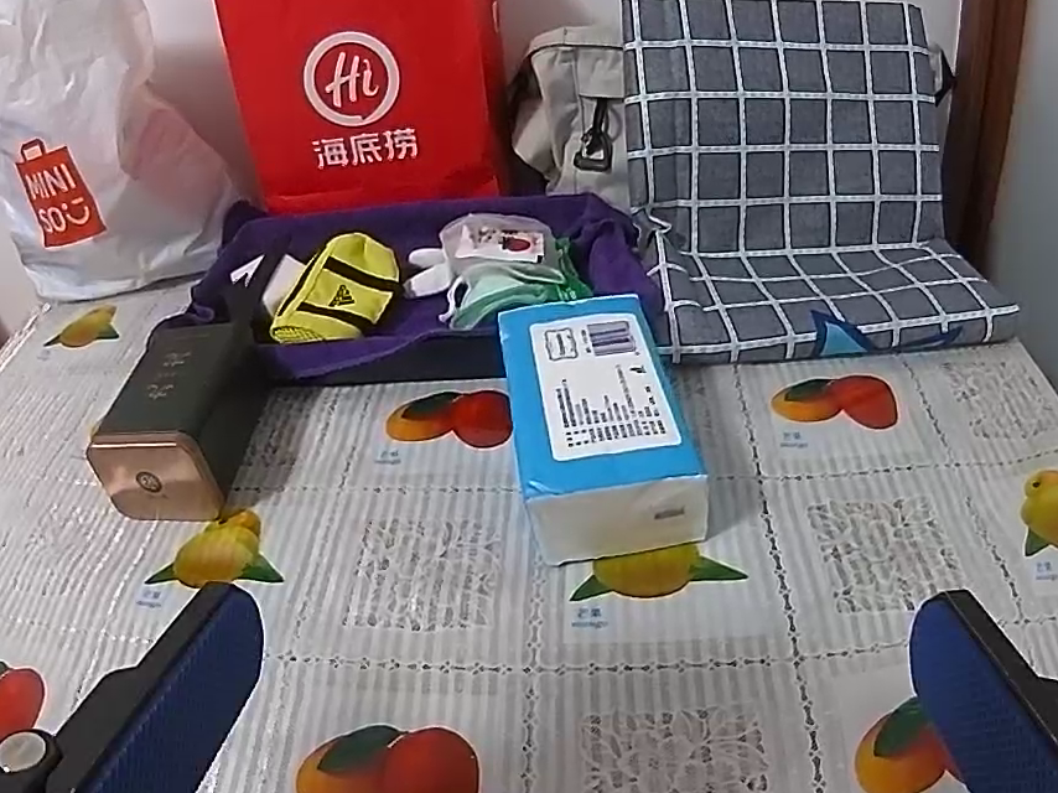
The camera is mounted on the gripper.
**Question:** In a smallest-to-largest lineup, would putting the grey checked fabric bag at 782,124 before the light blue box at 610,471 be a mistake?
**Answer:** yes

**Question:** Lit by the same flash from equal distance, which of the light blue box at 610,471 or the grey checked fabric bag at 782,124 would block more of the light?
**Answer:** the grey checked fabric bag

